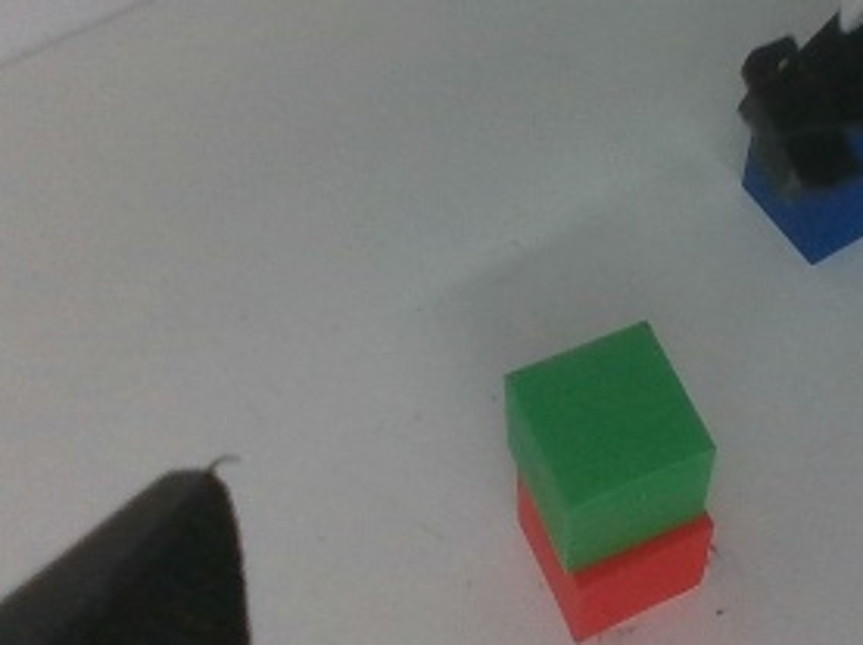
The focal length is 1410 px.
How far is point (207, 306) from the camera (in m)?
0.572
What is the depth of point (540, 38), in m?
0.656
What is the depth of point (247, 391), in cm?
54.9
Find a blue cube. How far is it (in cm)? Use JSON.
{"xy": [817, 229], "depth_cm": 56.9}
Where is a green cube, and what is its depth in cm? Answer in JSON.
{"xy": [609, 437], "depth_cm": 41.8}
